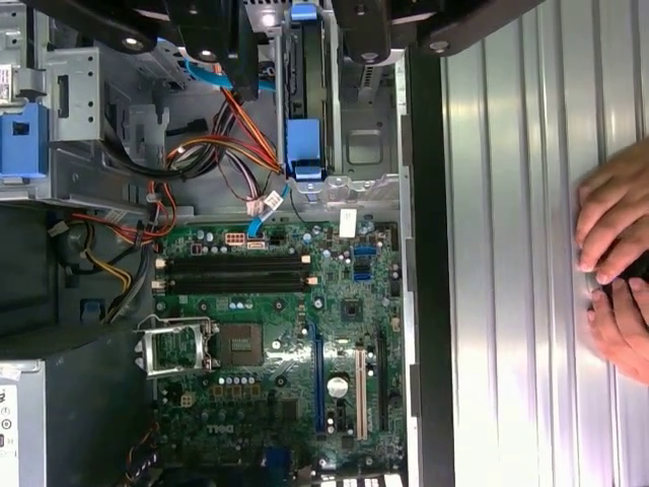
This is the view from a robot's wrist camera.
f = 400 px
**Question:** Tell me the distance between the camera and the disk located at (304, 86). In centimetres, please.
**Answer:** From where the picture was taken, the disk located at (304, 86) is about 26.4 centimeters away.

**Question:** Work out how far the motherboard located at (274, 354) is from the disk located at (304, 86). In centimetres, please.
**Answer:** The distance separating the motherboard located at (274, 354) and the disk located at (304, 86) is roughly 25.3 centimeters.

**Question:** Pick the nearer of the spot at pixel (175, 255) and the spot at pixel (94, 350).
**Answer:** Weighing the spot at pixel (175, 255) against the spot at pixel (94, 350) for camera distance, the nearer is the spot at pixel (94, 350).

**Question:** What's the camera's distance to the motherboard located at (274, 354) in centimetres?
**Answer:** The range from the camera to the motherboard located at (274, 354) is 39.3 centimeters.

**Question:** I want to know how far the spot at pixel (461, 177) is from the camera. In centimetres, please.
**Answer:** Looking through the camera, the spot at pixel (461, 177) is about 41.1 centimeters away.

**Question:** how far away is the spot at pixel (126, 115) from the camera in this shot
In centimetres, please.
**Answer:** The spot at pixel (126, 115) sits 35.3 centimeters from the camera.

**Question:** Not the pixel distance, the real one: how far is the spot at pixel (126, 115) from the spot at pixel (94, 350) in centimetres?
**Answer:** Measured point to point, the spot at pixel (126, 115) and the spot at pixel (94, 350) are 20.2 centimeters apart.

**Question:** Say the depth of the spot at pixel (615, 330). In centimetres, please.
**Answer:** From the look of it, the spot at pixel (615, 330) is 37.3 centimeters from the camera.

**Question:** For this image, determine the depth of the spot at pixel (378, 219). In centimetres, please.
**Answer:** The spot at pixel (378, 219) has a depth from the camera of 39.5 centimeters.

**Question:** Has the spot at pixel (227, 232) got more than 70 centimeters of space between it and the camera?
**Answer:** Nope

